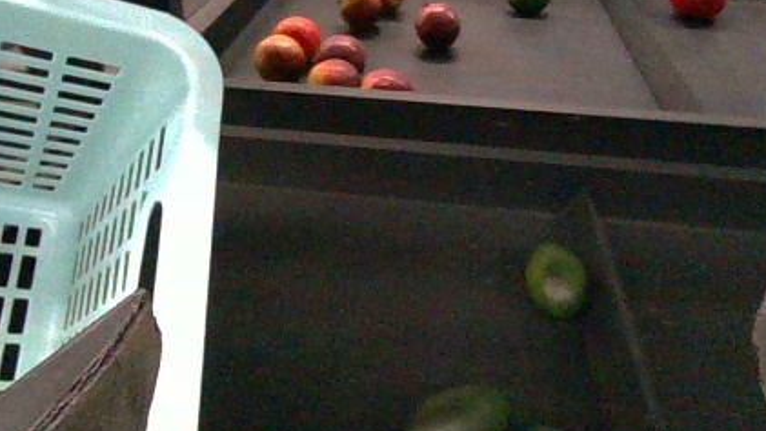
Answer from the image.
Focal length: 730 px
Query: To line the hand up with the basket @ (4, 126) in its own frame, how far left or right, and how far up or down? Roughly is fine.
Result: Go 22 cm left and 12 cm down.
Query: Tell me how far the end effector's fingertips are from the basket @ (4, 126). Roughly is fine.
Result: Around 37 cm, I'd say.
